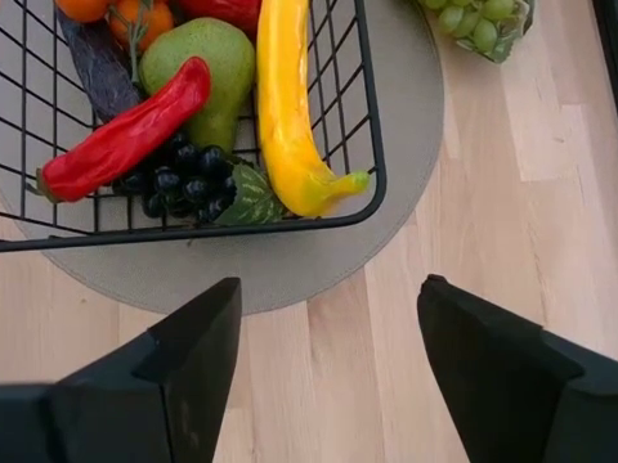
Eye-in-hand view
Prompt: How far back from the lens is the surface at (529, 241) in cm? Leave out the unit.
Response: 35.8

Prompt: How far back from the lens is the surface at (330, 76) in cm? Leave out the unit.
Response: 35.2

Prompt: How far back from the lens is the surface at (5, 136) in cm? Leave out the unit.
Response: 30.9

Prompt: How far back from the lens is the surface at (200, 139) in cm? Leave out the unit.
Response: 28.8

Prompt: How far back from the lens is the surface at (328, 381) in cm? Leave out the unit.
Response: 31.2

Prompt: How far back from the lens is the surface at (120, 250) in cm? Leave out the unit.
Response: 30.7

